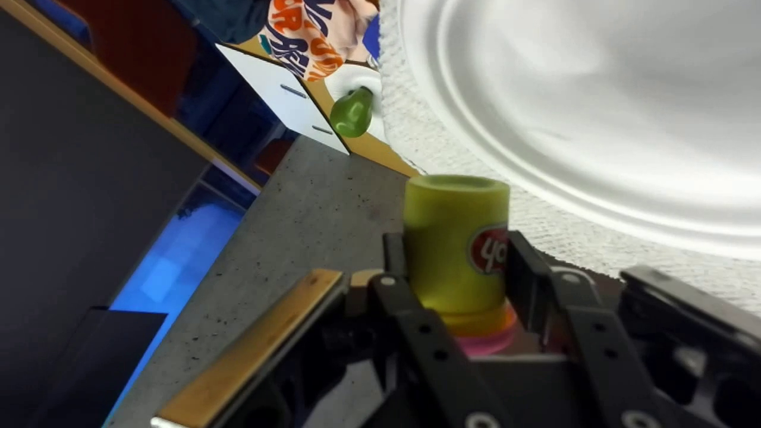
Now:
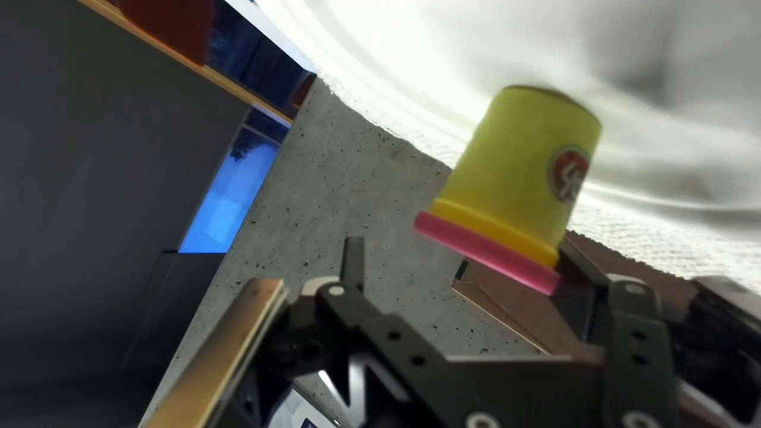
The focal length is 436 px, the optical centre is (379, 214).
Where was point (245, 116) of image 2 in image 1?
[202, 172]
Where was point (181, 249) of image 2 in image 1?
[112, 306]
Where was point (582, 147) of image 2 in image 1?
moved
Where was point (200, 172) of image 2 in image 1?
[147, 225]
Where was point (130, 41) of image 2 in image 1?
[95, 87]
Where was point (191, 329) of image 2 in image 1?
[133, 391]
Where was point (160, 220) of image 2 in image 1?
[94, 273]
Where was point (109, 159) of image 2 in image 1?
[49, 202]
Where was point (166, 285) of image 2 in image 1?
[89, 346]
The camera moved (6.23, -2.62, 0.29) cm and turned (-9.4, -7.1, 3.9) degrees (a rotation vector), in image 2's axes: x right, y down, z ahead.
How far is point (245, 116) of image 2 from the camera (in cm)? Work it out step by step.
Match in image 1: (202, 172)
Lens distortion: small
Corrected for the turn = (202, 172) rotated by (9.4, 7.1, -3.9) degrees = (254, 112)
Parallax in x = 254 − 245 = 9 px, too small to triangulate
Depth by eye ≈ 288.0 cm
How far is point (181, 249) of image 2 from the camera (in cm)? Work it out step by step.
Match in image 1: (112, 306)
Lens distortion: small
Corrected for the turn = (112, 306) rotated by (9.4, 7.1, -3.9) degrees = (190, 244)
Parallax in x = 190 − 181 = 9 px, too small to triangulate
Depth by eye ≈ 281.3 cm
